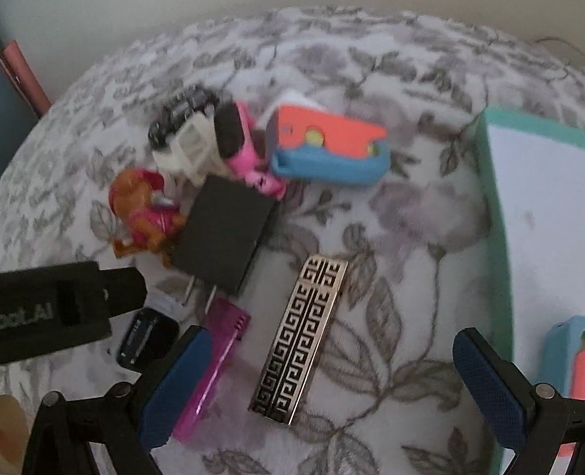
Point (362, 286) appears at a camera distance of 14.0 centimeters.
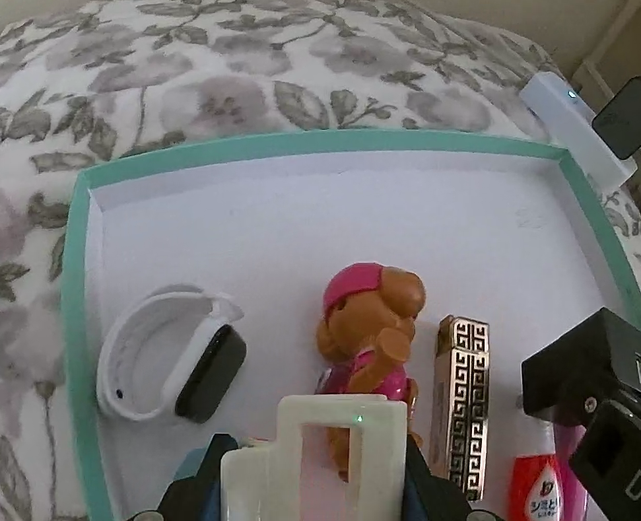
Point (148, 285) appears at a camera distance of 16.9 centimeters.
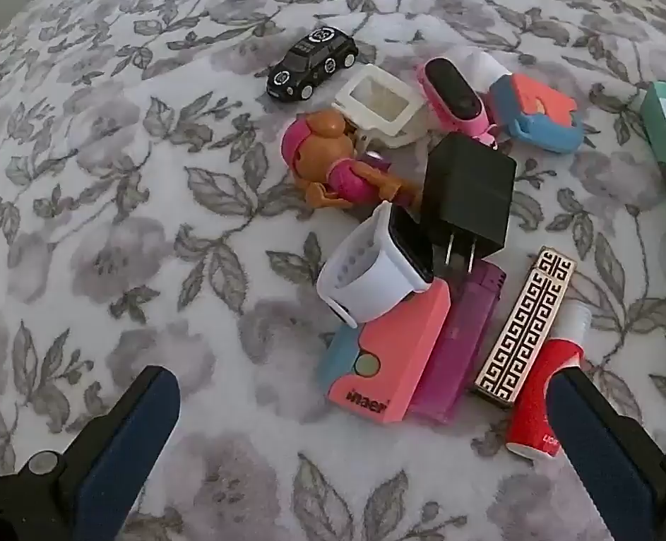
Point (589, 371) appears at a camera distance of 18.0 centimeters.
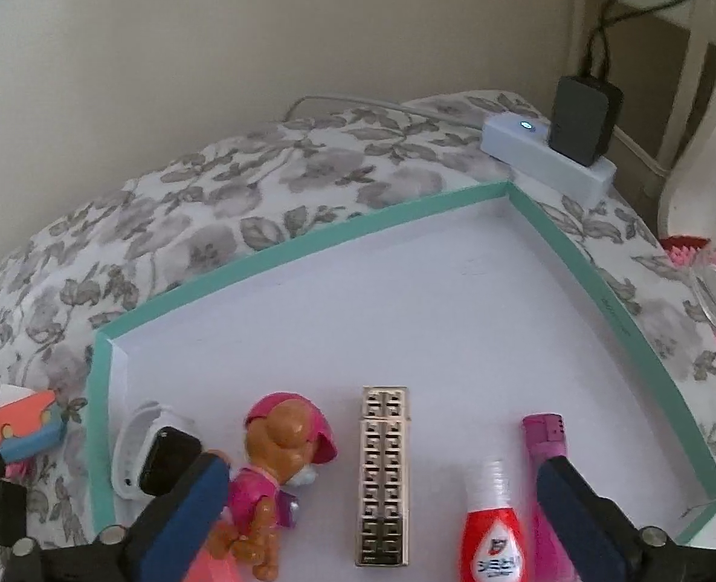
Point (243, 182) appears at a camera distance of 32.6 centimeters.
